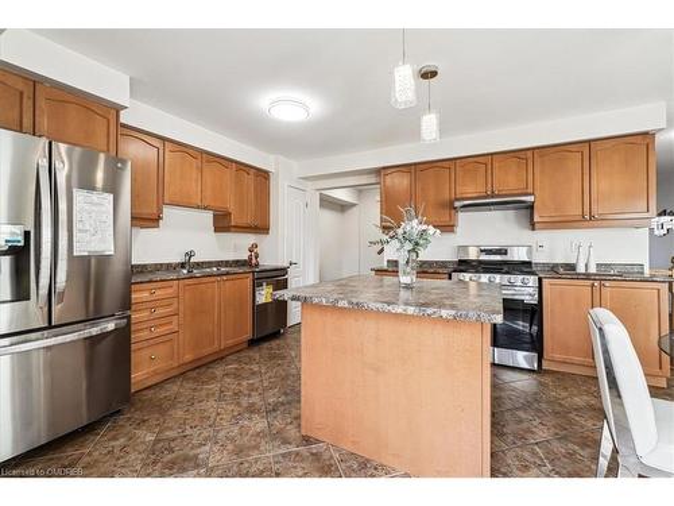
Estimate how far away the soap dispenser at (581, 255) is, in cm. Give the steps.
Edge pixels: (580, 241), (580, 273)
Physical size ~ 32.3 cm
Apparent size = 273 - 241 = 32 px
Focal length ~ 320 px
Distance from the camera = focal length * physical size / apparent size = 320 * 32.3 / 32 = 323.0 cm
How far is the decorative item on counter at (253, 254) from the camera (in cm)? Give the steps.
Edge pixels: (253, 242), (253, 267)
Physical size ~ 33.4 cm
Apparent size = 267 - 242 = 25 px
Distance from the camera = focal length * physical size / apparent size = 320 * 33.4 / 25 = 427.5 cm
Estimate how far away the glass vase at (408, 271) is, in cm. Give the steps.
Edge pixels: (408, 250), (406, 287)
Physical size ~ 24.2 cm
Apparent size = sqrt((408 - 406)**2 + (287 - 250)**2) = 37 px
Distance from the camera = focal length * physical size / apparent size = 320 * 24.2 / 37 = 209.3 cm
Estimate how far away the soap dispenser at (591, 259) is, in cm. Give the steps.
Edge pixels: (591, 241), (591, 273)
Physical size ~ 31.8 cm
Apparent size = 273 - 241 = 32 px
Distance from the camera = focal length * physical size / apparent size = 320 * 31.8 / 32 = 318.0 cm
